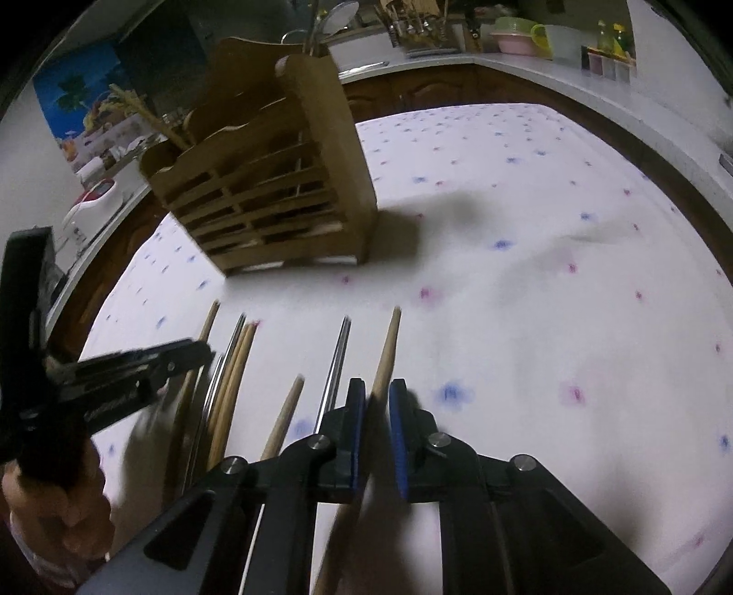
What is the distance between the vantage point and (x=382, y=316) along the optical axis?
156 mm

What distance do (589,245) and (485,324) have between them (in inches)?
3.83

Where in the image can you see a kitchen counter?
(550, 69)

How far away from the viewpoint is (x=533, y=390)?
4.28 inches

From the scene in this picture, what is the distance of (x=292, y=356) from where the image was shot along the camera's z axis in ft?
0.517

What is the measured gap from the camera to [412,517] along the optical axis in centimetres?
9.2

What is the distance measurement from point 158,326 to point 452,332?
0.886 feet

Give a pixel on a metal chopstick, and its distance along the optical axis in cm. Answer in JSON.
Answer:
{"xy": [337, 362], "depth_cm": 14.7}

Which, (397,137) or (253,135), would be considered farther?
(397,137)

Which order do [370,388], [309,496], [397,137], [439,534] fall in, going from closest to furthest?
[309,496] < [439,534] < [370,388] < [397,137]

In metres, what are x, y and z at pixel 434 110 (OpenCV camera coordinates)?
(0.103, -0.344, 0.377)

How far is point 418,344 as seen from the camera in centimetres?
14.0

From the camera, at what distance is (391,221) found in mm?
206

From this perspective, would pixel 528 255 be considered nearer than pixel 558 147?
Yes

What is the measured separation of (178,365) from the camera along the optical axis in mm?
145

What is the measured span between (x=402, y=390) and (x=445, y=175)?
7.99 inches

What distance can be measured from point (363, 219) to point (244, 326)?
4.32 inches

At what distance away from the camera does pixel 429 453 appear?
76 millimetres

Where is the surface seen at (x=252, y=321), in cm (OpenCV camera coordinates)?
(-8.3, 0.5, 18.4)
